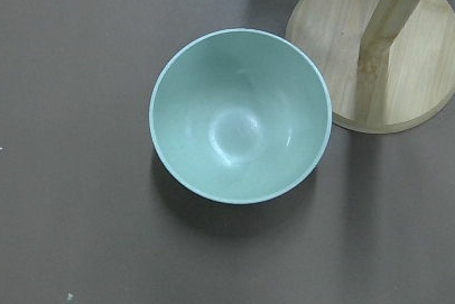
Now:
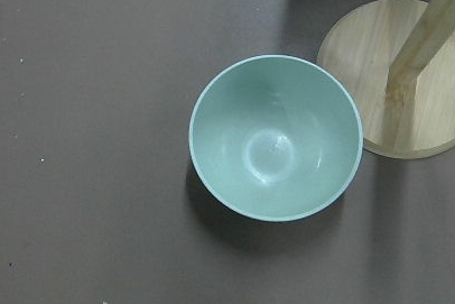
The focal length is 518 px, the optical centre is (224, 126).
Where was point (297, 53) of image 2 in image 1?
[263, 26]
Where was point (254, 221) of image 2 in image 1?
[221, 205]
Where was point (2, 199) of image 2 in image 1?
out of view
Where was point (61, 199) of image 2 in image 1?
[21, 188]
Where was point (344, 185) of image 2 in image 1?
[314, 163]
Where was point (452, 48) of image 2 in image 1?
[425, 16]
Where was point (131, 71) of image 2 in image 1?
[91, 51]
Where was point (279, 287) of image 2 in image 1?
[251, 272]
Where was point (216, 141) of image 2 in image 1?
[181, 122]
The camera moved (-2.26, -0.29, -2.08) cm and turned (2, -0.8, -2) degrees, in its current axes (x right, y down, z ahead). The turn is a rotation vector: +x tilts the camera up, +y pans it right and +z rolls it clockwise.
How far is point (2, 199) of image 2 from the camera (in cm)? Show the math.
In image 1: out of view, so can't triangulate
Depth ≈ 46.0 cm
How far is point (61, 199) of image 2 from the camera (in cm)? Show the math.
In image 1: (21, 188)
Lens distortion: small
With the camera's turn undone = (21, 188) rotated by (-2, 0.8, 2) degrees = (26, 199)
Shift in x = 26 - 61 = -35 px
Pixels from centre = 26 - 224 = -198 px
Depth = (focal length * move right - pixels from centre * move ahead) / shift = (518 * (-2.26) - (-198) * (-2.08)) / (-35) = (-1170.68 - 411.84) / (-35) = -1582.52 / (-35) = 45.2 cm
